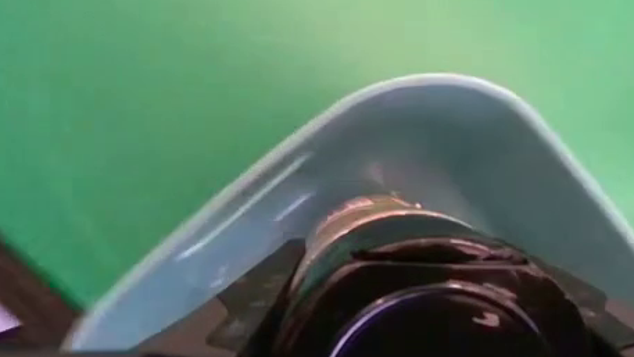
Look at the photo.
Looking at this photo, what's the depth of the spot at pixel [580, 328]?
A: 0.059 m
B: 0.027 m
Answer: A
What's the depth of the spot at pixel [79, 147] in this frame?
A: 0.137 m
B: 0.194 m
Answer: B
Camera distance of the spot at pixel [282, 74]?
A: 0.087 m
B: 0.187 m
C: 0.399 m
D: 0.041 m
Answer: B
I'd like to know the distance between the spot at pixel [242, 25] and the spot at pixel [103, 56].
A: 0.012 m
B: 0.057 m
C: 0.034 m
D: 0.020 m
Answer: B
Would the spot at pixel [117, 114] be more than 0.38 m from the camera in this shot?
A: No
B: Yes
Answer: A
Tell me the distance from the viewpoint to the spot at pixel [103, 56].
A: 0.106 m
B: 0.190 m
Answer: B
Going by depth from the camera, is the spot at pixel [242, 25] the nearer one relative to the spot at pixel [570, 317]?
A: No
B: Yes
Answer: A
